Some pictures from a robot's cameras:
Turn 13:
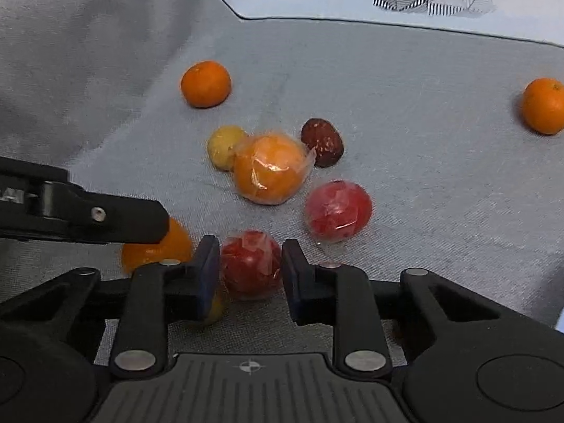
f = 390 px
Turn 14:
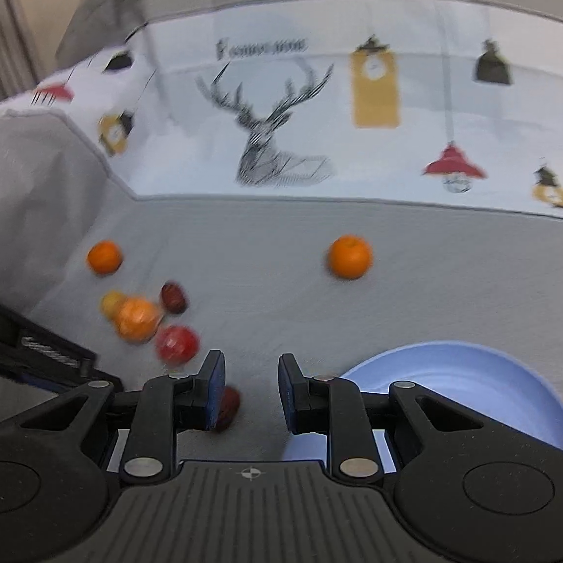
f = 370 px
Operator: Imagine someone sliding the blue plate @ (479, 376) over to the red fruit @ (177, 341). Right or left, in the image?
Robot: left
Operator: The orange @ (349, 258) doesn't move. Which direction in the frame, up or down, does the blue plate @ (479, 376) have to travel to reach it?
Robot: up
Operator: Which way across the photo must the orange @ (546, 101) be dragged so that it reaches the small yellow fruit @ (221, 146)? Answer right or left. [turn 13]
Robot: left
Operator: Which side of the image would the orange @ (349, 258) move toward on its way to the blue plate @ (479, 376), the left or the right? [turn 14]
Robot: right
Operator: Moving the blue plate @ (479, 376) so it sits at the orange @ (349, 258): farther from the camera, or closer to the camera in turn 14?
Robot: farther
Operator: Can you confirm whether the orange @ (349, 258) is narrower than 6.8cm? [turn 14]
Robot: Yes
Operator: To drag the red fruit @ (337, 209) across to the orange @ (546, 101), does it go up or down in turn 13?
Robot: up
